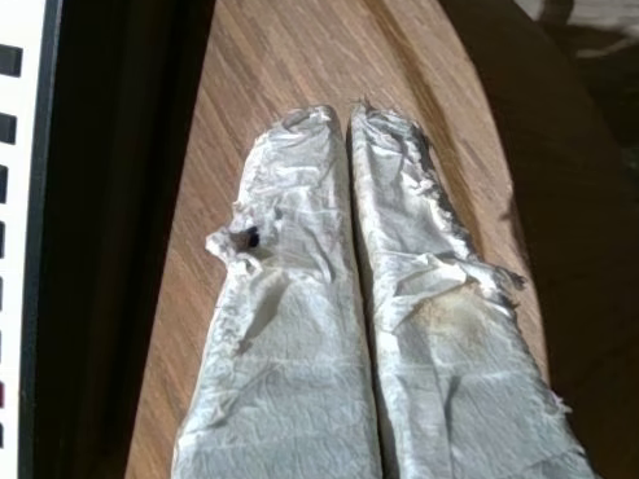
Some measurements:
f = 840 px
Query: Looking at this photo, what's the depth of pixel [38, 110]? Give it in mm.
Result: It's 204 mm away.
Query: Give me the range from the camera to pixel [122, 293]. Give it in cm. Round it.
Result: Approximately 24 cm.
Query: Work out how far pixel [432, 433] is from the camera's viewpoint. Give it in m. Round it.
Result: It's 0.08 m away.
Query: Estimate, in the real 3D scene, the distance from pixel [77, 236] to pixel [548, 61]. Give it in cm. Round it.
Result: About 14 cm apart.
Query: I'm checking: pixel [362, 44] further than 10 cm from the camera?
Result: yep
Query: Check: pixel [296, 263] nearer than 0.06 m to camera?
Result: nope
